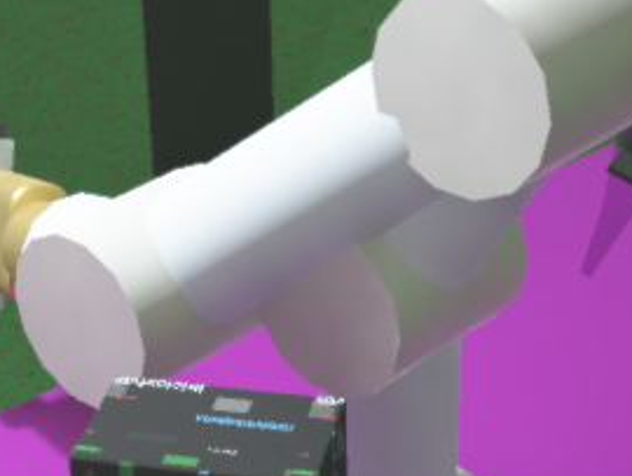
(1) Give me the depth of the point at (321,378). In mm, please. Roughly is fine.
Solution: 824
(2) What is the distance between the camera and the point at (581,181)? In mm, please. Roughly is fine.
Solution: 1311
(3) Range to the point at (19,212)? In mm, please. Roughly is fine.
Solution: 924
